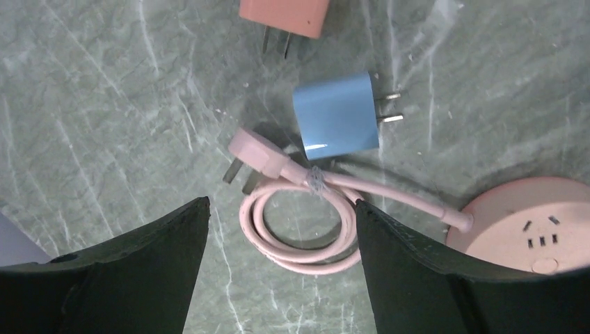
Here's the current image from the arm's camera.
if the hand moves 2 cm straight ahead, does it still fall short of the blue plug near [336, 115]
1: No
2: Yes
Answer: 2
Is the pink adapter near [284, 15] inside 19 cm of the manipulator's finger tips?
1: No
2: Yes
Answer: 2
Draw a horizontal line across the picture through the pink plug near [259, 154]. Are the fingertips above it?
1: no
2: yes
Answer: 1
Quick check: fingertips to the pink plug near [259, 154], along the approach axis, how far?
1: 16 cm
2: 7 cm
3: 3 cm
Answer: 3
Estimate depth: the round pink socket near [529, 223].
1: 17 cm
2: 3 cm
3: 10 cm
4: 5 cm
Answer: 1
